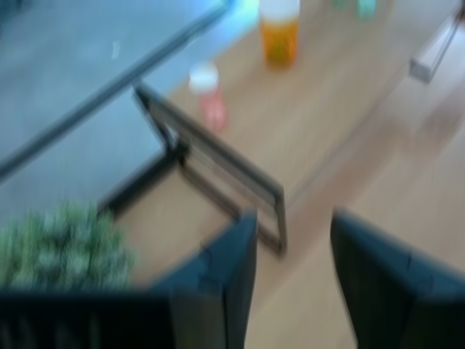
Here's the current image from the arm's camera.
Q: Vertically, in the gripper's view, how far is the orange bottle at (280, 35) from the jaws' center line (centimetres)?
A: Roughly 8.4 cm up.
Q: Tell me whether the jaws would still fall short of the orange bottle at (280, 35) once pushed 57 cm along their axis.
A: no
